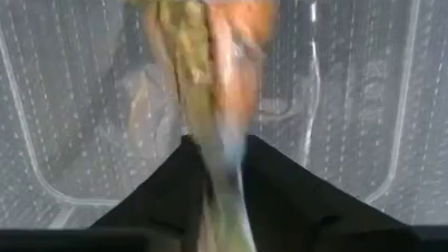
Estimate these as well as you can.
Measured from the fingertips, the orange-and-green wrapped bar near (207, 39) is three centimetres away.
